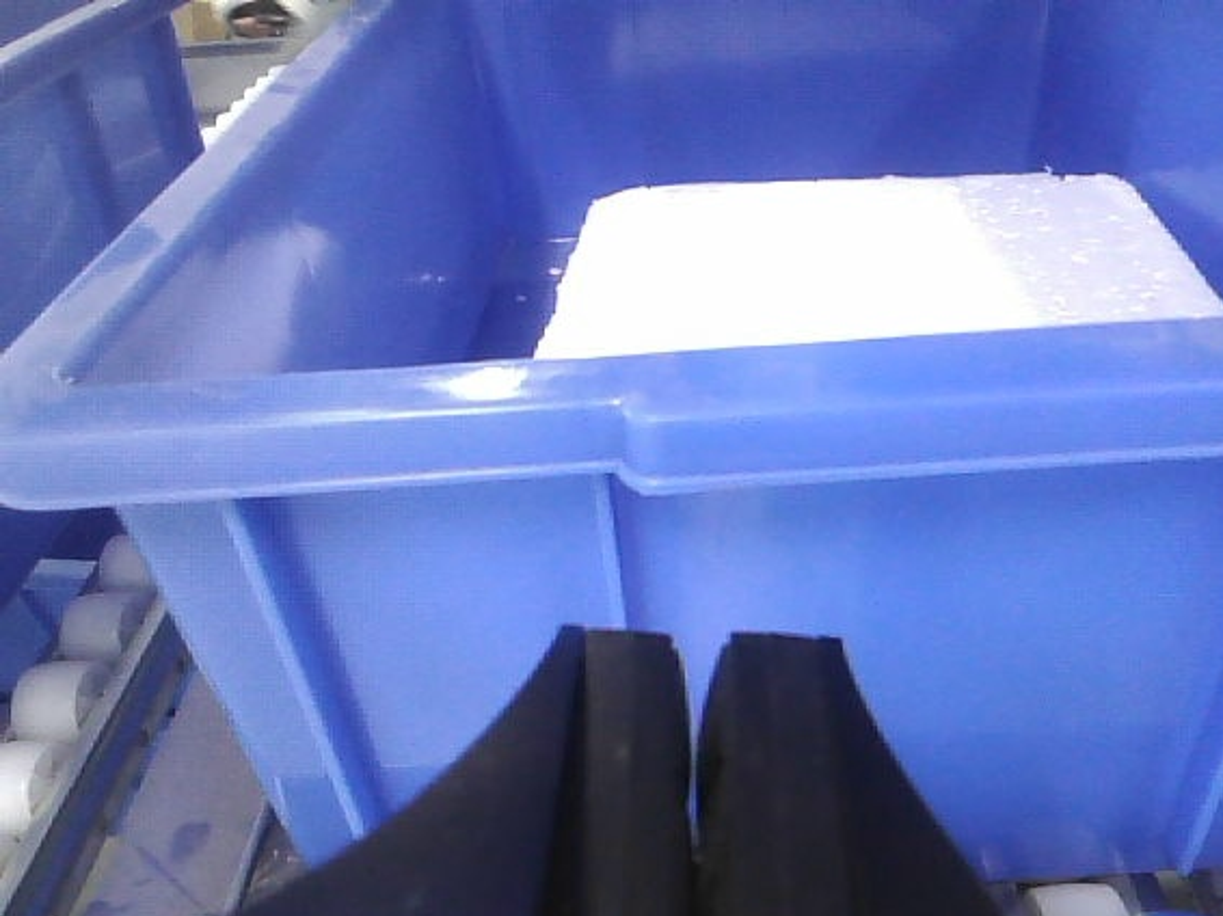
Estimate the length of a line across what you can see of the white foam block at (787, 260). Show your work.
Physical size: about 23.5 cm
Opposite edges: (564, 275), (1170, 237)
Size in the image = sqrt((1170 - 564)^2 + (275 - 237)^2) = 607 px
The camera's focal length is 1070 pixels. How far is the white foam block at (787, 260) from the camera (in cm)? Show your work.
Distance = focal length * physical size / size in the image = 1070 * 23.5 / 607 = 41.4 cm
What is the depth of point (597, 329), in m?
0.389
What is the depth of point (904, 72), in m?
0.578
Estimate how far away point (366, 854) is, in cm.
7.4
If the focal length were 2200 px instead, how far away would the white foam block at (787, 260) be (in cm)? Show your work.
Distance = focal length * physical size / size in the image = 2200 * 23.5 / 607 = 85.2 cm
